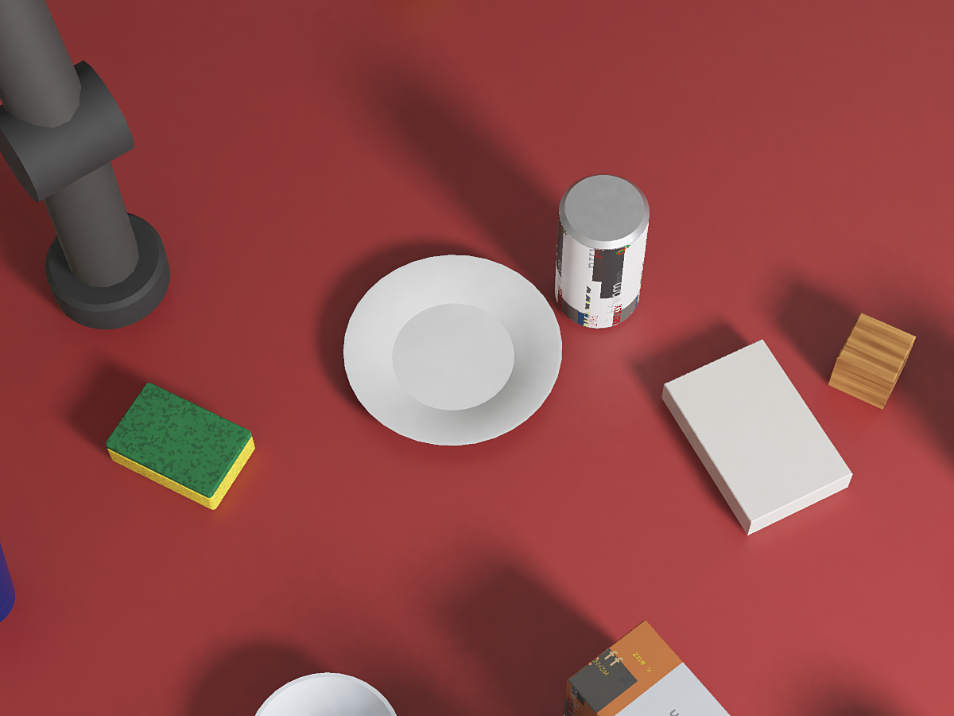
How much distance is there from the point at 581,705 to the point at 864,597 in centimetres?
23.9

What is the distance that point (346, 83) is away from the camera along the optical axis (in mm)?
1545

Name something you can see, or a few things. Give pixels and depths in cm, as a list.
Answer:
- cube [871,360]: 135.9 cm
- sponge [180,445]: 135.0 cm

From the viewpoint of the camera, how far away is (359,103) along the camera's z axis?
1534 millimetres

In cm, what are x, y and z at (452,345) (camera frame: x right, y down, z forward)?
(-1.9, -0.9, 141.6)

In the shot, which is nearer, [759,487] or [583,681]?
[583,681]

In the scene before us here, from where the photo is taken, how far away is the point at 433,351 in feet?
4.637

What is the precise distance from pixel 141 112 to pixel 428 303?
308 millimetres

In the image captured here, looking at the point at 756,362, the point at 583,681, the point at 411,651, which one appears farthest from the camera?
the point at 756,362

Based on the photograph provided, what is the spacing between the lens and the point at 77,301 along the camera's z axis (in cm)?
140.3

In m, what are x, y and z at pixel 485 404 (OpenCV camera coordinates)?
(0.006, 0.035, 1.389)

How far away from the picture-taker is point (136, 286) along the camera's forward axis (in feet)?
4.621

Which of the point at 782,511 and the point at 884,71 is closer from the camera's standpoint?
the point at 782,511

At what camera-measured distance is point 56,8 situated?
5.209ft

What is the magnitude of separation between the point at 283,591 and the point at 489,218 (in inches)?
13.90

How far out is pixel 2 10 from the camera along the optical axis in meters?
1.175

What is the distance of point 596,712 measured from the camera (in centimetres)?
119.6

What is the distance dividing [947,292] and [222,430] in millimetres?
572
